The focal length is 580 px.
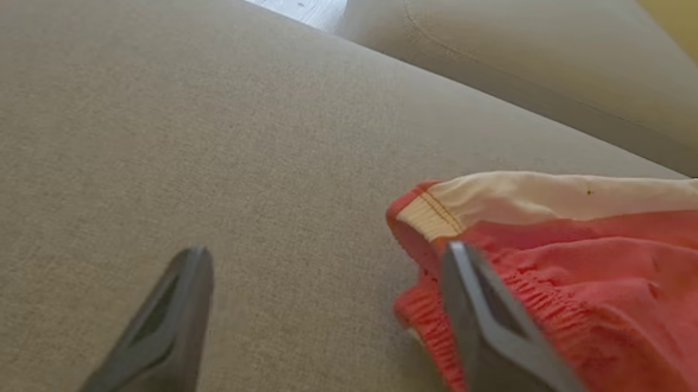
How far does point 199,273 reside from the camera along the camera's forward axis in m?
0.095

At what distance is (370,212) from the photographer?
0.953 feet

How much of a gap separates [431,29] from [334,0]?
998 millimetres

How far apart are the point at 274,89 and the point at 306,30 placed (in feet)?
0.409

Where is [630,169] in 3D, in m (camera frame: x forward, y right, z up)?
(0.464, 0.221, 0.021)

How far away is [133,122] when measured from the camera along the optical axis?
0.286m

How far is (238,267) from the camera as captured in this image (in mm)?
235

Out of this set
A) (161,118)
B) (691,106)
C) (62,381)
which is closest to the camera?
(62,381)

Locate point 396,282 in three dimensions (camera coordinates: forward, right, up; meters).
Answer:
(0.259, 0.021, -0.038)

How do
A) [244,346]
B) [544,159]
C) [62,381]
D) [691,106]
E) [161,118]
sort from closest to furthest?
[62,381]
[244,346]
[161,118]
[544,159]
[691,106]

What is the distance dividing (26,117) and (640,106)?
68.0 centimetres

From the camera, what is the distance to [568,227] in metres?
0.282

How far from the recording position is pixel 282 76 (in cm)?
37.5

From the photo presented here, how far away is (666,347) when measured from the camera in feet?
0.738

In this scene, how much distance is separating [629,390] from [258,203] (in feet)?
0.548

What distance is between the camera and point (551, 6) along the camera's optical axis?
0.871 meters

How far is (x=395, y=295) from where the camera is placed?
25.4cm

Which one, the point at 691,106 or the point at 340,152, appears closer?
the point at 340,152

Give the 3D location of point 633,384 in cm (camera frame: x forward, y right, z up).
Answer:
(20.4, 9.9, -6.6)

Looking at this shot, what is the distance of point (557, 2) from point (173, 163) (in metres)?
0.794

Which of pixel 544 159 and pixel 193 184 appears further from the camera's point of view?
pixel 544 159

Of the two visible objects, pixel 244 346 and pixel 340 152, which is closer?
pixel 244 346
